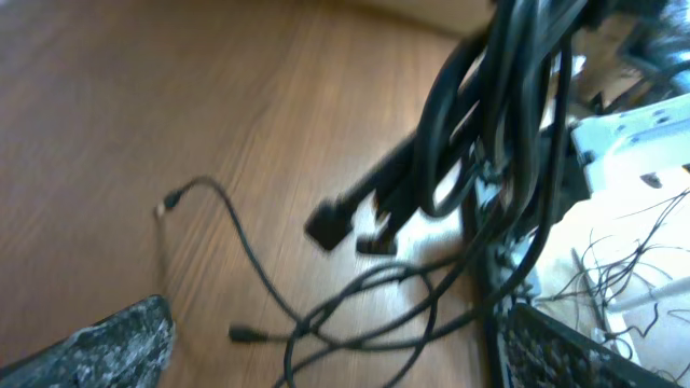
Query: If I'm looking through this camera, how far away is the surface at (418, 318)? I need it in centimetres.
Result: 39.7 centimetres.
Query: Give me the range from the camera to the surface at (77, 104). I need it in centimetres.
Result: 44.8 centimetres.
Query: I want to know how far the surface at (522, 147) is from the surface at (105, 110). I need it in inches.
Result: 20.5 inches.
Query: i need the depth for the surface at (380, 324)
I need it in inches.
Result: 15.0 inches.
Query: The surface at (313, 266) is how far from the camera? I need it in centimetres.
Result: 40.1 centimetres.
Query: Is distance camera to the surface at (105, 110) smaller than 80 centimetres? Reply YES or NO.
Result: YES.
